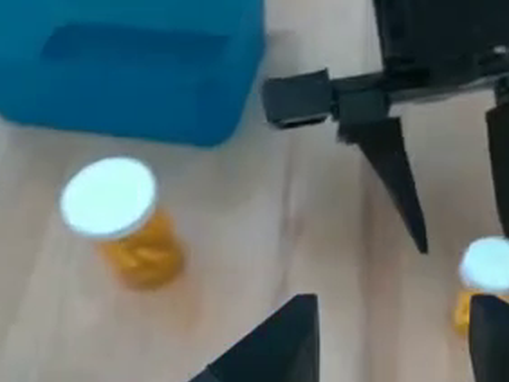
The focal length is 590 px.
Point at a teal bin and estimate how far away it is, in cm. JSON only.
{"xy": [96, 35], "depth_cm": 43.8}
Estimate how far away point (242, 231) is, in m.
0.34
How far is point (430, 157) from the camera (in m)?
0.37
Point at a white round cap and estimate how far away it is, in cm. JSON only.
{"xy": [109, 197], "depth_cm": 27.7}
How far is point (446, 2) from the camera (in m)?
0.24
